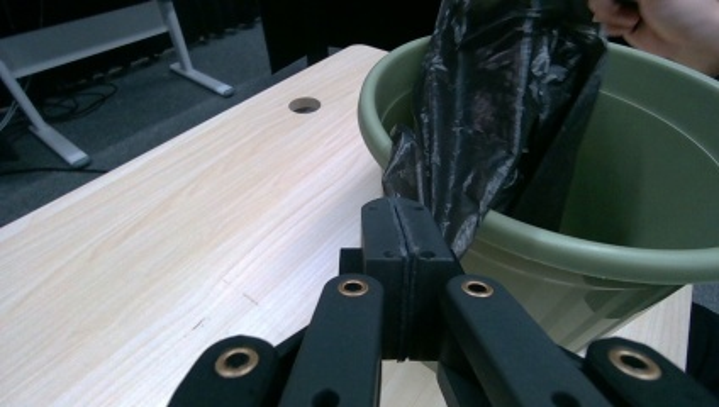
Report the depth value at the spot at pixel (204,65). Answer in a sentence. Along the camera's viewing axis, the spot at pixel (204,65) is 7.1 ft out.
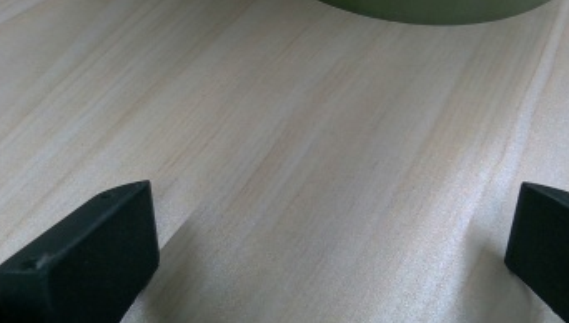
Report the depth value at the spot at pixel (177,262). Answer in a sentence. Along the camera's viewing axis, the spot at pixel (177,262) is 0.3 ft out.
